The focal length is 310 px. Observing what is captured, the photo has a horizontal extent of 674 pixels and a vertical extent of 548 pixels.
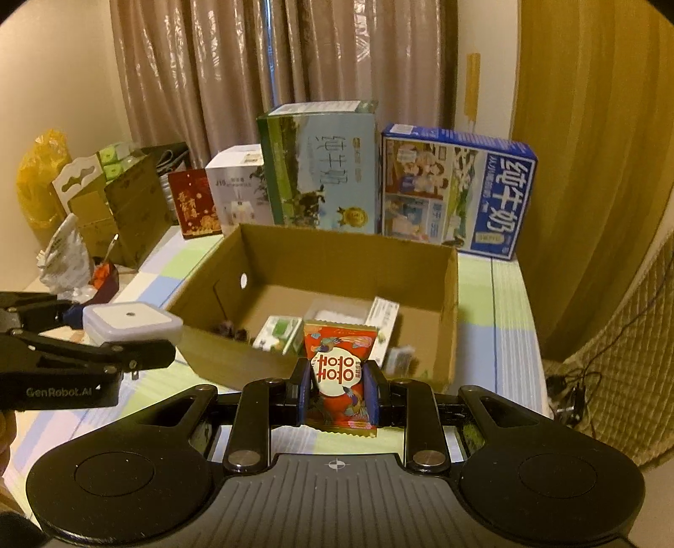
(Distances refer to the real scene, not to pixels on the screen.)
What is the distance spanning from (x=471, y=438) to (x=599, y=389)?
33.24 inches

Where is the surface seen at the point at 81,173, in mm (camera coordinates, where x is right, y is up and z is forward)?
(-1236, 571, 1075)

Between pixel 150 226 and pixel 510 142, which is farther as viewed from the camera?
pixel 150 226

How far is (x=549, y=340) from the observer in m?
0.811

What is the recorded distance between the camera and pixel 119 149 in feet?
3.553

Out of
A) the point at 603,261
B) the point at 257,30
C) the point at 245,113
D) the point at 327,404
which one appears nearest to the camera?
the point at 327,404

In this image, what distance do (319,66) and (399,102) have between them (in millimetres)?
387

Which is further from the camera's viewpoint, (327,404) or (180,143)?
(180,143)

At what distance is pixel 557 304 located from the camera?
71.8cm

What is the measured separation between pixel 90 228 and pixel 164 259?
738 millimetres

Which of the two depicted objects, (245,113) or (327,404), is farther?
(245,113)

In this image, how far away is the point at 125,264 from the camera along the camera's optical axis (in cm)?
111.3

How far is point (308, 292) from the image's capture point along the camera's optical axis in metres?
0.530

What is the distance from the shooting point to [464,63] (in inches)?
32.08

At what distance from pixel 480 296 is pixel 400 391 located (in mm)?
464

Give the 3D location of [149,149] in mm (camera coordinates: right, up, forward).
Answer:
(-1070, 817, 1443)

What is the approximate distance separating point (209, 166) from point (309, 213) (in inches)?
8.82

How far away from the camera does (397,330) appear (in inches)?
18.20

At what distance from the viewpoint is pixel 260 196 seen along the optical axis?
0.575m

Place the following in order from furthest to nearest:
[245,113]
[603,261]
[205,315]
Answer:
1. [245,113]
2. [603,261]
3. [205,315]

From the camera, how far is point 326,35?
1015mm

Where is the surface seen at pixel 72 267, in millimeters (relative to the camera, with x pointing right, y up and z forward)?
(-1033, 94, 915)

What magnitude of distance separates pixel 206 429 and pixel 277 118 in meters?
0.505
